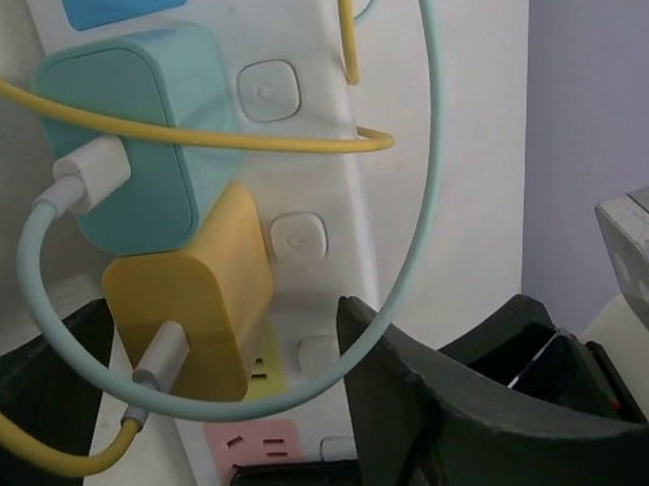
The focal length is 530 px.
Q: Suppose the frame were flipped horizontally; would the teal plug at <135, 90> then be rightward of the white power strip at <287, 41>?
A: yes
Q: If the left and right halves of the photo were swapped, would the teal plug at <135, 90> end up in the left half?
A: no
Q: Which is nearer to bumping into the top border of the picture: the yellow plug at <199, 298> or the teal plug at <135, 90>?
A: the teal plug
